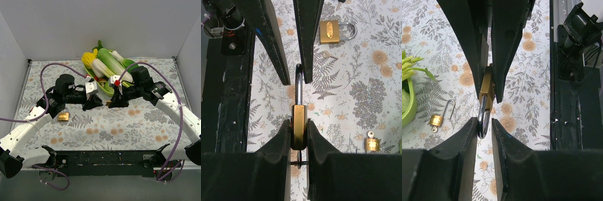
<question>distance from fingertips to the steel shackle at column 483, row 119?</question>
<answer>1.2 centimeters</answer>
